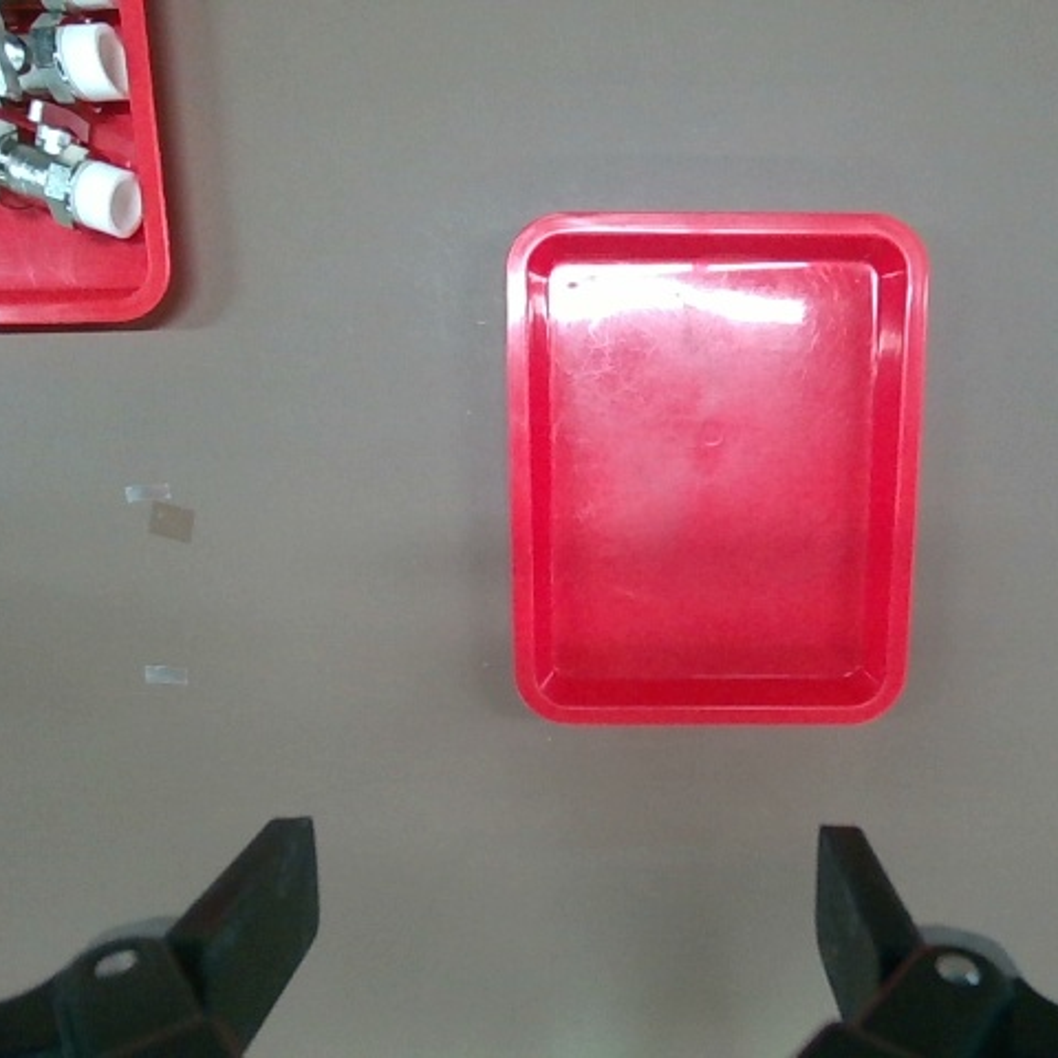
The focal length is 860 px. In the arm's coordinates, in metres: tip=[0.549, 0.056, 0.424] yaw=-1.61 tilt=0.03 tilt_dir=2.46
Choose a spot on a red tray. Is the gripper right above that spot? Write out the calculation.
Red tray: pixel (717, 497)
Spot straight below the gripper: (619, 534)
Error right in the picture ≈ 0.067 m
Error up in the picture ≈ 0.026 m
Picture right, in the arm's axes = (cos(yaw), sin(yaw)) = (cos(-1.61), sin(-1.61)) = (-0.039, -0.999)
Picture up, in the arm's axes = (-sin(yaw), cos(yaw)) = (0.999, -0.039)
Move = error right × picture right + error up × picture up = 0.067 × (-0.039, -0.999) + 0.026 × (0.999, -0.039) = (0.023, -0.068) m
New position = tip + move = (0.549, 0.056) + (0.023, -0.068) = (0.572, -0.012) m
Length of the move = √(0.023² + (-0.068)²) = 0.072 m
Lined up (within 0.02 m)? 0.072 ≥ 0.02, so no
